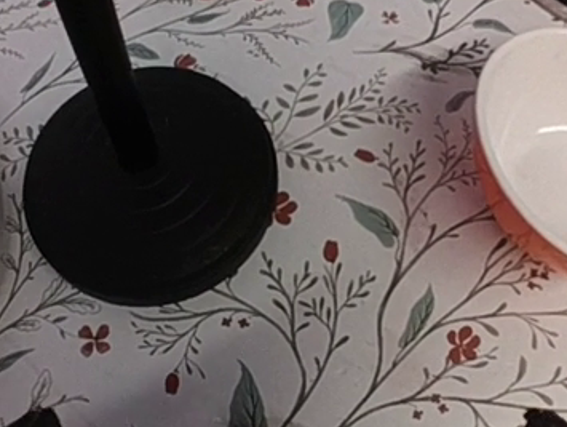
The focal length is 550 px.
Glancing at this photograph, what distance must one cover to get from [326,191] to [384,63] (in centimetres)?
8.1

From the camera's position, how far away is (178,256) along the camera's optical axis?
0.669 feet

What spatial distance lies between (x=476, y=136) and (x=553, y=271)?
0.265 ft

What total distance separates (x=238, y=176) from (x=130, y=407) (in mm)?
101

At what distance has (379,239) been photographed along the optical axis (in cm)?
22.7

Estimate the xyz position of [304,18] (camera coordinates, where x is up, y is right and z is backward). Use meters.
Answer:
(0.105, 0.011, -0.281)

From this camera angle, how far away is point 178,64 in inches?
10.44

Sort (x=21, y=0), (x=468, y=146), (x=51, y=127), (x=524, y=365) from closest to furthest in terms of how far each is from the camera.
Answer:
1. (x=524, y=365)
2. (x=51, y=127)
3. (x=468, y=146)
4. (x=21, y=0)

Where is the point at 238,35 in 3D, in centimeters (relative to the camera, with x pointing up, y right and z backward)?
(9.3, -2.4, -27.4)

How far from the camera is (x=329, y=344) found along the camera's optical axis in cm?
20.7

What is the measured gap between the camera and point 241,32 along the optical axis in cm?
27.6

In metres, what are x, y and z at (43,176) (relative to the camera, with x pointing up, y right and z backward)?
(0.015, -0.102, -0.217)

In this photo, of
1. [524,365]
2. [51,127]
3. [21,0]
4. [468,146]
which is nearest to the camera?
[524,365]

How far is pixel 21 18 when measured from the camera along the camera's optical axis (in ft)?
0.915

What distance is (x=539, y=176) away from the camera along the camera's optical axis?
231 millimetres

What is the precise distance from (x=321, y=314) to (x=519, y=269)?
0.293 feet

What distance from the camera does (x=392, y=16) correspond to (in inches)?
11.20

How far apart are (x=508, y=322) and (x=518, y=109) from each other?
91 millimetres

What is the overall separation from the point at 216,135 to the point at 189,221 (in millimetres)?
42

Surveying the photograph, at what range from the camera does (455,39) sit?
278 mm

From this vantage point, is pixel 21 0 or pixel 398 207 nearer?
pixel 398 207

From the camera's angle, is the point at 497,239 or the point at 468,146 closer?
the point at 497,239

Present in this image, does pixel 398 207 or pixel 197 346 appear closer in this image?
pixel 197 346
